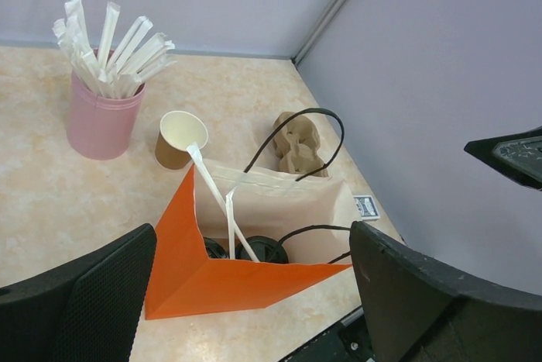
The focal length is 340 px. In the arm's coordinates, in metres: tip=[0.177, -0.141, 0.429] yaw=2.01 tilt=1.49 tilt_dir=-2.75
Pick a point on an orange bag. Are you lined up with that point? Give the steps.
Orange bag: pixel (200, 284)
Where the gripper would land, going straight down: (115, 356)
Error right in the image ~ 0.050 m
Error up in the image ~ 0.050 m
Image right, in the arm's axes = (cos(yaw), sin(yaw)) = (cos(2.01), sin(2.01)) = (-0.425, 0.905)
Image up, in the arm's axes = (-sin(yaw), cos(yaw)) = (-0.905, -0.425)
Move = error right * image right + error up * image up = 0.050 * (-0.425, 0.905) + 0.050 * (-0.905, -0.425) = (-0.067, 0.024) m
Target = tip + move = (0.177, -0.141) + (-0.067, 0.024) = (0.110, -0.117) m
Distance to move = sqrt((-0.067)**2 + 0.024**2) = 0.071 m
Lined up (within 0.02 m)? 0.071 >= 0.02, so no
